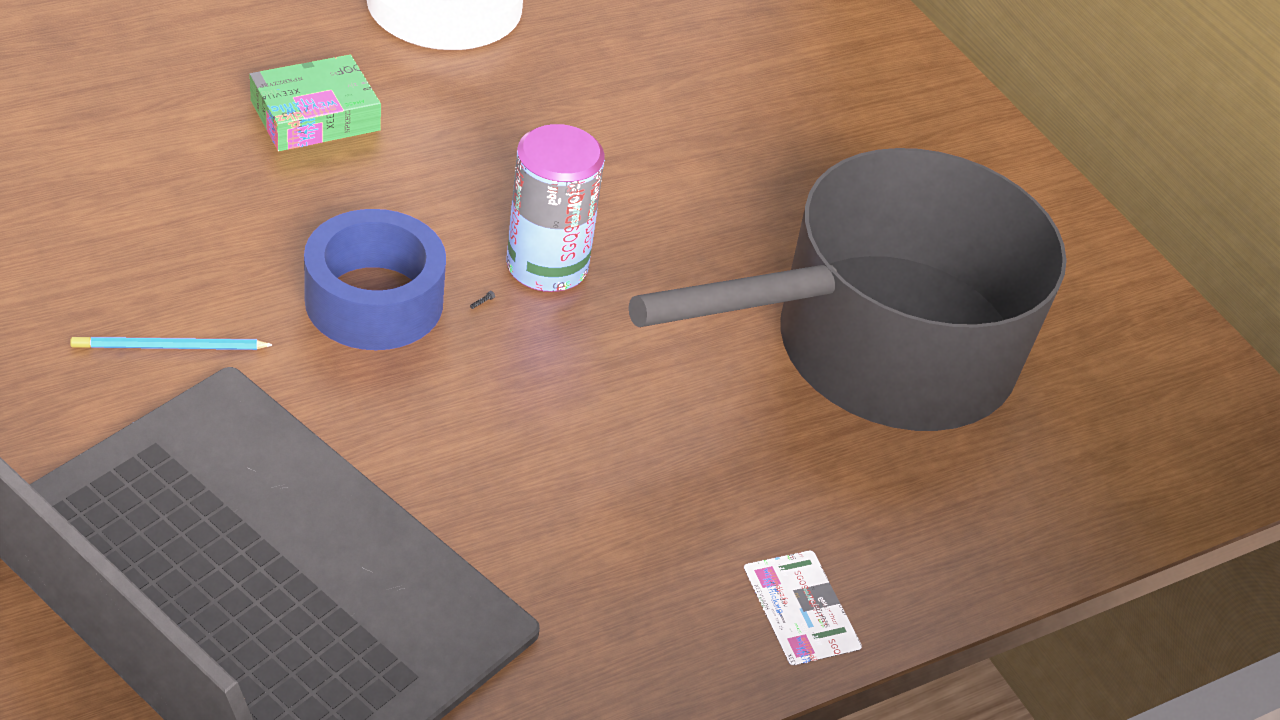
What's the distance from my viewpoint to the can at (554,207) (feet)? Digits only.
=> 4.3
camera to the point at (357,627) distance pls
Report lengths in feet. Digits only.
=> 3.7
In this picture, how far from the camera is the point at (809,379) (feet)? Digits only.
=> 4.4
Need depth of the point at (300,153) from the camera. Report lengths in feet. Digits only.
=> 4.8
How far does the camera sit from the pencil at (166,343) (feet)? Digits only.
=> 4.2
